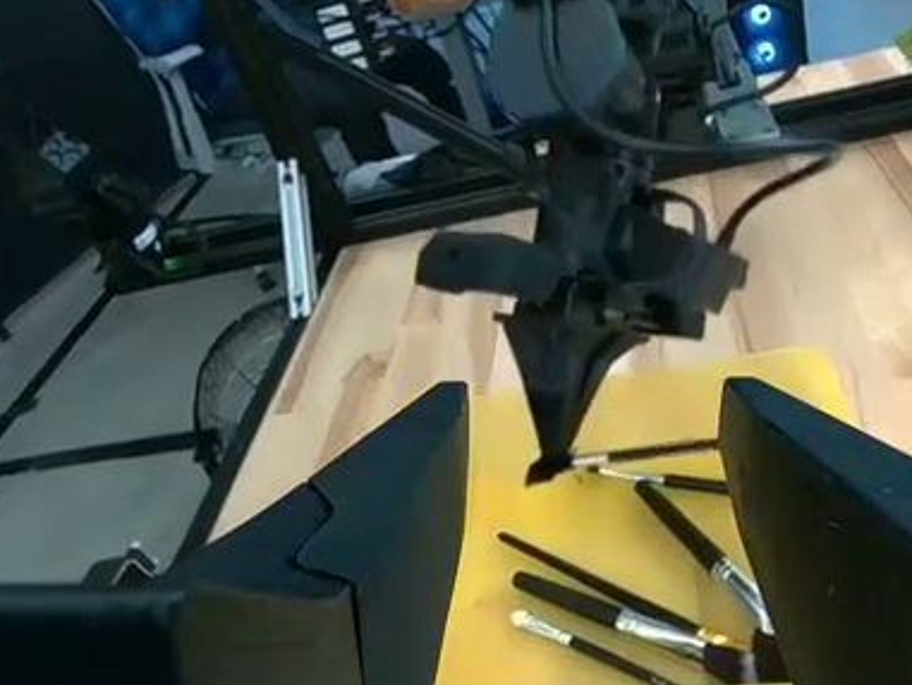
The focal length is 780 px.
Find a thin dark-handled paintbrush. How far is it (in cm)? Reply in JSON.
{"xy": [724, 662], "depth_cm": 35.6}
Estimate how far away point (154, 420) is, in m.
2.150
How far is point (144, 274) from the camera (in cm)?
84.9
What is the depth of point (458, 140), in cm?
72.7
